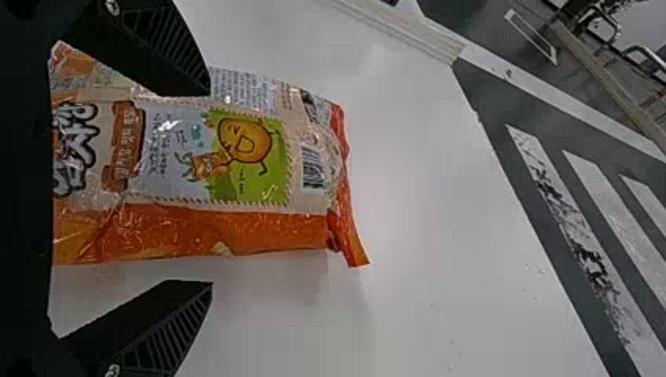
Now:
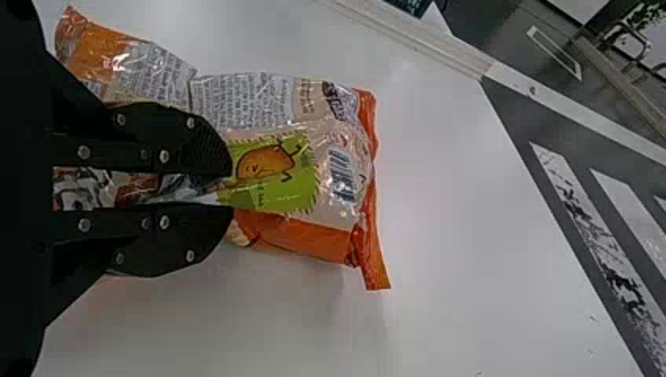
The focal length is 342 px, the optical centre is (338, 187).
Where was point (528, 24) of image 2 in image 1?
[506, 7]
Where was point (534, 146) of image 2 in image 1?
[510, 128]
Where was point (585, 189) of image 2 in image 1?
[556, 169]
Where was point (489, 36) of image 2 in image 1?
[467, 20]
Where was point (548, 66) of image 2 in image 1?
[526, 50]
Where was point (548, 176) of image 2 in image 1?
[523, 156]
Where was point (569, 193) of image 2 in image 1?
[541, 173]
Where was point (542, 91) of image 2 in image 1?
[518, 74]
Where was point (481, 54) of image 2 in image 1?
[456, 39]
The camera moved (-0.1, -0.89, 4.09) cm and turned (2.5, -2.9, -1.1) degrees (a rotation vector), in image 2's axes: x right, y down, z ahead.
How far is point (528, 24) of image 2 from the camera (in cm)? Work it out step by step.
In image 1: (506, 7)
Lens distortion: small
Corrected for the turn = (506, 7) rotated by (-2.5, 2.9, 1.1) degrees = (527, 25)
Parallax in x = 527 − 528 = -1 px, too small to triangulate
Depth ≈ 586.6 cm
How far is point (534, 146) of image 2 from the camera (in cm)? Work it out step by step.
In image 1: (510, 128)
Lens distortion: small
Corrected for the turn = (510, 128) rotated by (-2.5, 2.9, 1.1) degrees = (532, 145)
Parallax in x = 532 − 534 = -2 px, too small to triangulate
Depth ≈ 260.6 cm
